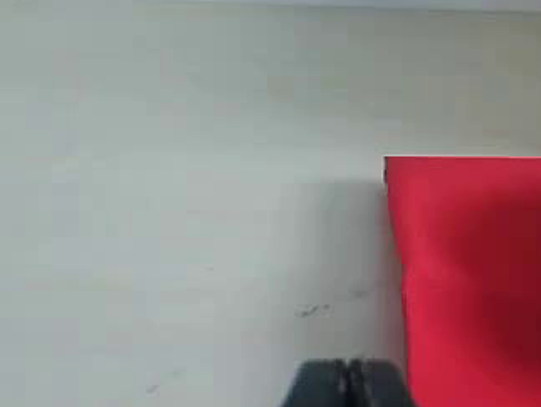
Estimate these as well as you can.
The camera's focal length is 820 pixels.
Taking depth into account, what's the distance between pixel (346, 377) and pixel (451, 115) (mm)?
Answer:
Estimated: 442 mm.
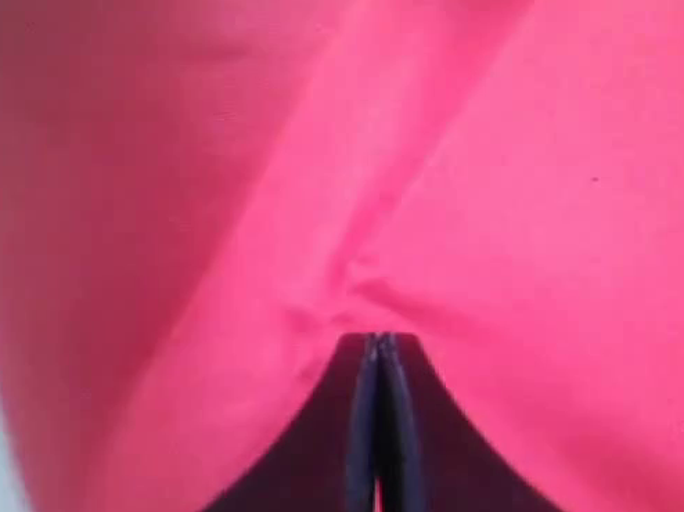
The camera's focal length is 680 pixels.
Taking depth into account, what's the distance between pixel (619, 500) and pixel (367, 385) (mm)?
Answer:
Estimated: 132 mm.
